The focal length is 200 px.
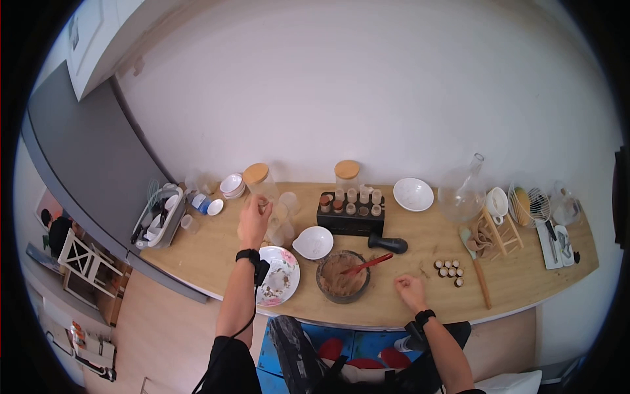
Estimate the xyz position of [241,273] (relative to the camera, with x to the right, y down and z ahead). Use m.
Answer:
(-0.168, 0.156, 0.377)

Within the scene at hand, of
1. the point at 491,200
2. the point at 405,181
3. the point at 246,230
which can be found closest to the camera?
the point at 246,230

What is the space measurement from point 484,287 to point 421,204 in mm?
378

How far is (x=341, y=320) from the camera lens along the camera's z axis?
0.487 metres

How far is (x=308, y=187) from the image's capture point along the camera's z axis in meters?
0.821

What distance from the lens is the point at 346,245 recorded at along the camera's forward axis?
25.20 inches

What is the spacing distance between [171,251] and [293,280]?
1.993ft

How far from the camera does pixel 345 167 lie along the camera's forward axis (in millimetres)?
675

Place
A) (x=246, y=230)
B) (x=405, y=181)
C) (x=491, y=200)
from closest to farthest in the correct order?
(x=246, y=230) → (x=491, y=200) → (x=405, y=181)

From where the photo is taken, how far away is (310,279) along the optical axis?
0.569 meters

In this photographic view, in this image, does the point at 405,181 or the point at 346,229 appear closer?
the point at 346,229

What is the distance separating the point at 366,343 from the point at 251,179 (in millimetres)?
984

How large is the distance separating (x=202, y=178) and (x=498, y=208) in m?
1.274

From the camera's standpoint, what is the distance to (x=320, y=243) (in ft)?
2.037

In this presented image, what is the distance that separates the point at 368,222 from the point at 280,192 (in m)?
0.369

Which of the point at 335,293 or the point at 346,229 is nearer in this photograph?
the point at 335,293

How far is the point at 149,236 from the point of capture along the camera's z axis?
631 mm

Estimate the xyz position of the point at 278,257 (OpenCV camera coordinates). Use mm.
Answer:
(-137, 189, 611)

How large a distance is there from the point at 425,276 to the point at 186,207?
1.060 metres

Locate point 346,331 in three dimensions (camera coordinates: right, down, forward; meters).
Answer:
(0.131, 0.723, 0.919)

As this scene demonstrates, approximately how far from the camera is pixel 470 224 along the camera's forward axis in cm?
56.4

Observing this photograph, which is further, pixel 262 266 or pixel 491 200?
pixel 491 200

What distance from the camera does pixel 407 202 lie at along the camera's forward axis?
2.309 feet
